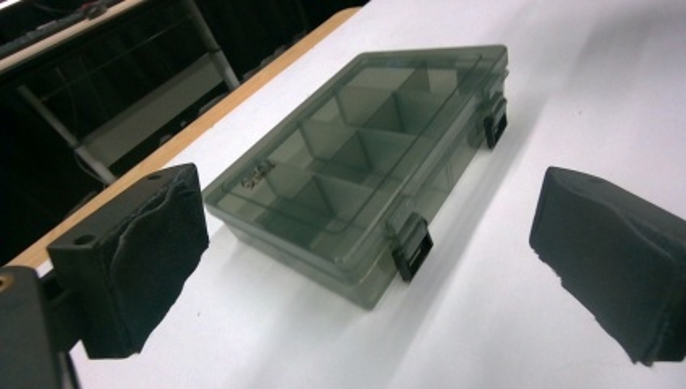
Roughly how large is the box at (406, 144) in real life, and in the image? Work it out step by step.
Real size: about 20.6 cm
Endpoints: (278, 259), (507, 56)
Apparent size = sqrt((507 - 278)^2 + (259 - 56)^2) = 306 px
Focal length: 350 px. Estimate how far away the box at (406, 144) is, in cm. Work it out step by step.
Depth = focal length * real size / apparent size = 350 * 20.6 / 306 = 23.6 cm
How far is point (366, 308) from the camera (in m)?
0.188
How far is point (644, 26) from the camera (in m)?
0.305
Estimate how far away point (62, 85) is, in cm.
139.8
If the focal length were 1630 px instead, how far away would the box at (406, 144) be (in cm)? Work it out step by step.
Depth = focal length * real size / apparent size = 1630 * 20.6 / 306 = 109.7 cm
